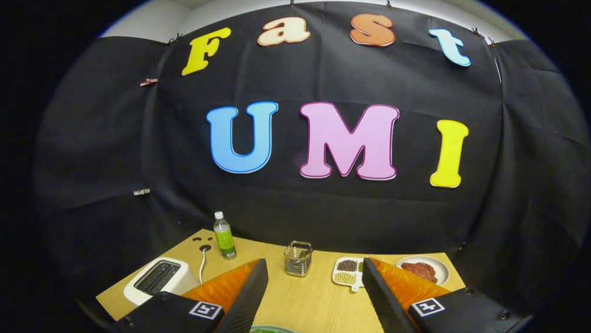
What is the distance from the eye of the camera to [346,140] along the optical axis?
0.653 m

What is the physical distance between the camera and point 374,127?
2.039ft

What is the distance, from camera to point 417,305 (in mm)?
55

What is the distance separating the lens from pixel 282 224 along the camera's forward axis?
0.762 m

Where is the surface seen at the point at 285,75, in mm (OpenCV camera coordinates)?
(-47, -408, 680)

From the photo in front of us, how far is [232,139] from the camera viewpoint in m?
0.767

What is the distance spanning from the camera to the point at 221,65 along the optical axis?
74.7cm

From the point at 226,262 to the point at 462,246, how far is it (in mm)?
1033

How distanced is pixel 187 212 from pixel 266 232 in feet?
1.491

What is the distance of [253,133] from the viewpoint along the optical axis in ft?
2.431

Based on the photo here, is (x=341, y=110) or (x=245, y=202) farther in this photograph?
(x=245, y=202)

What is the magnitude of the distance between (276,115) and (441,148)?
0.629 meters

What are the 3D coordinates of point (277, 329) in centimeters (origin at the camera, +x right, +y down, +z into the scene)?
(-6.0, 43.9, 30.3)

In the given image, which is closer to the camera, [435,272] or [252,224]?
[435,272]

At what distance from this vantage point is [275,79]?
0.693 m

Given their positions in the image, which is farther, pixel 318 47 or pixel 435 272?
pixel 318 47

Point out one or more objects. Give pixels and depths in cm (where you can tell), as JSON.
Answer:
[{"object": "bench", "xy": [317, 314], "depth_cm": 35.5}, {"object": "toaster", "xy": [159, 278]}]

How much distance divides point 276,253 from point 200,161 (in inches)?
22.40
